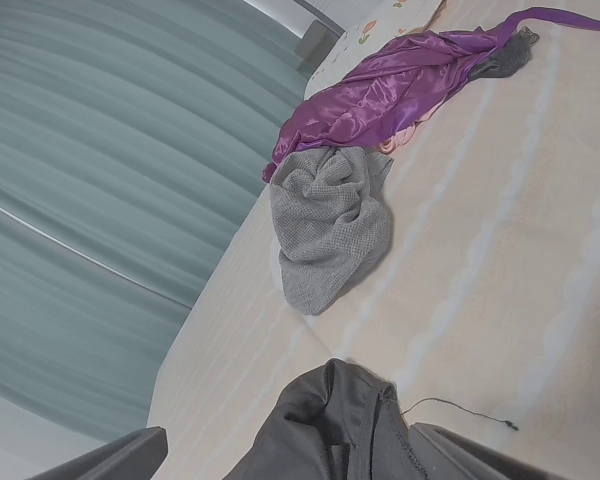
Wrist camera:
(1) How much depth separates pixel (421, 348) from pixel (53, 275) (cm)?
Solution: Pixel (53, 275) sits 106.3cm further back.
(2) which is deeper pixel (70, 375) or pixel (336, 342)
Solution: That would be pixel (70, 375).
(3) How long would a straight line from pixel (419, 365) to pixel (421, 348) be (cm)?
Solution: Roughly 1.3cm in a straight line.
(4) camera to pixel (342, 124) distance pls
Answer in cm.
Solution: Looks like 36.7cm.
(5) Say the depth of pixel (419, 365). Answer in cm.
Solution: About 16.5cm from the camera.
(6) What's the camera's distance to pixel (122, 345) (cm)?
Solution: Approximately 145.3cm.
